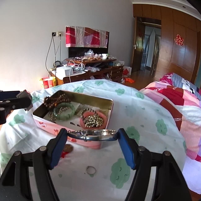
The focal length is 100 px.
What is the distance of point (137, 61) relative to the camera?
10.451 feet

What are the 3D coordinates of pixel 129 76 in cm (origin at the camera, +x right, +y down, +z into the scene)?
(89.8, -71.9, 271.8)

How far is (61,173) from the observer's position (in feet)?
0.441

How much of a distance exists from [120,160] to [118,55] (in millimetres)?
2568

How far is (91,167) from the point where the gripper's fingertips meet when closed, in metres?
0.098

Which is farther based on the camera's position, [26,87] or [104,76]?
[104,76]

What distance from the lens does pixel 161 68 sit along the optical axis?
2367mm

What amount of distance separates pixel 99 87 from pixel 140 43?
3.458 m

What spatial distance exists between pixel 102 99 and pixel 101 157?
175mm

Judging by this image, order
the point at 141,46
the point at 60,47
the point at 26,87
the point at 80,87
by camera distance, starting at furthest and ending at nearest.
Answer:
the point at 141,46
the point at 60,47
the point at 26,87
the point at 80,87

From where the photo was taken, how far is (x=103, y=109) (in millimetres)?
319

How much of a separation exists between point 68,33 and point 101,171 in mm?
1539

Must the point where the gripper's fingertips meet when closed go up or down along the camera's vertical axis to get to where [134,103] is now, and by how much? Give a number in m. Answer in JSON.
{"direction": "up", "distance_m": 0.034}

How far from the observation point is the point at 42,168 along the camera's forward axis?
0.134 ft

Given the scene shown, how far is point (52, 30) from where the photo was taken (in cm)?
102.9

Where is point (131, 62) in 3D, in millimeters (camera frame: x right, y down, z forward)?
(1057, -1296, 2933)

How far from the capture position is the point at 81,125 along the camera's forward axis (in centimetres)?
24.4

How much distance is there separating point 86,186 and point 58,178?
0.187 ft

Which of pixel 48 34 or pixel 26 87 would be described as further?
pixel 26 87

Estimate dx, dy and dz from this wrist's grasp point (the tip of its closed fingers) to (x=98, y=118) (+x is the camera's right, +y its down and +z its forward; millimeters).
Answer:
(7, 6, 129)

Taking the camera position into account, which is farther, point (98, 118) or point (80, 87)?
point (80, 87)

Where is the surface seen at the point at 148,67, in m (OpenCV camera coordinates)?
(2.547, -1.770, 4.327)

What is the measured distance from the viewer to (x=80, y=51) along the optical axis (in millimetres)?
1430

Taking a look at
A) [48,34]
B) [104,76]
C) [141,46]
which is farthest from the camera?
[141,46]

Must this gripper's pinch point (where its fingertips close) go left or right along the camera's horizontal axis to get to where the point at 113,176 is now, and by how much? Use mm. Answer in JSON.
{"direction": "right", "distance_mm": 41}

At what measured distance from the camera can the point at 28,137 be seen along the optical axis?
183mm

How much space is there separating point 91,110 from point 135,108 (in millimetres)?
169
